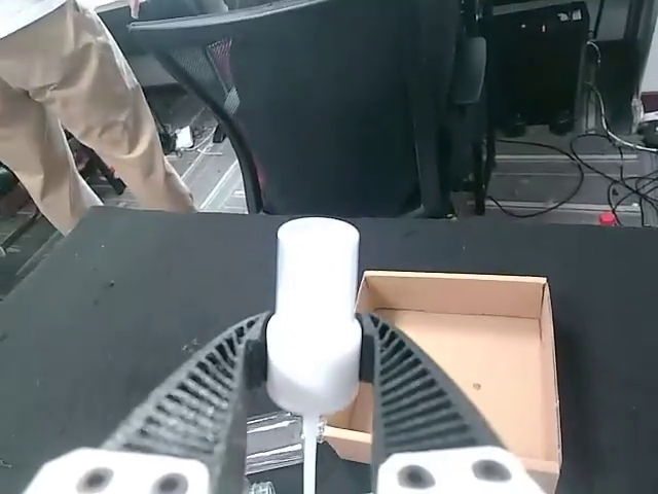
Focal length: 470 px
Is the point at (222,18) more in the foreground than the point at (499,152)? Yes.
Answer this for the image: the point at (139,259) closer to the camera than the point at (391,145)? Yes.
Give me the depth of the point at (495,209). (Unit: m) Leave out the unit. 1.326
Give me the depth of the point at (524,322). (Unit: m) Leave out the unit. 0.400
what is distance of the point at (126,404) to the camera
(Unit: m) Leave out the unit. 0.457
